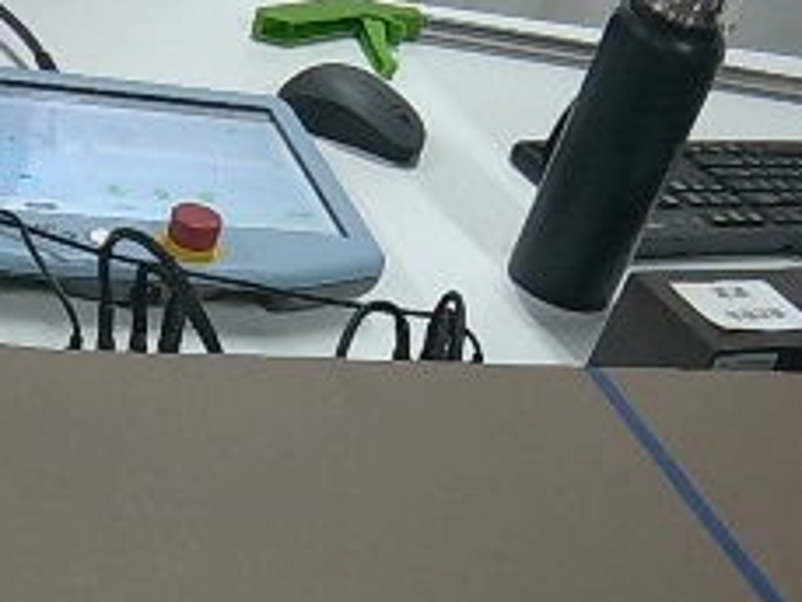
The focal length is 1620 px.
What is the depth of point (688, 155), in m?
1.246
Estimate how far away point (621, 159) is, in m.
0.970
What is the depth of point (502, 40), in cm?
138.5
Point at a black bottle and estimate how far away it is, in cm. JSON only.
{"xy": [660, 50], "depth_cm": 93.4}
